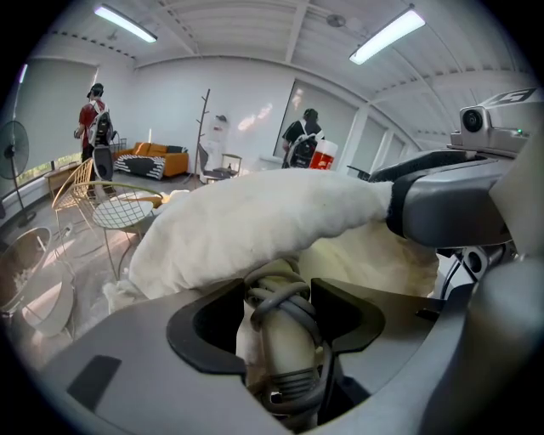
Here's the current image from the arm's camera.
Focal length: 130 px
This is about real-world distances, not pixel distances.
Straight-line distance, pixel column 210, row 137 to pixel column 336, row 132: 2.68 m.
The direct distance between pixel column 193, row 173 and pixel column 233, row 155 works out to 1.14 m.
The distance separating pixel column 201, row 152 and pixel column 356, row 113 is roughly 3.41 m.
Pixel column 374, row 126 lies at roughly 2.38 m from the camera.
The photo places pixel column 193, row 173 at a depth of 2.51 m.
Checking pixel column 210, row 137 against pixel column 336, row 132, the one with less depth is pixel column 210, row 137.
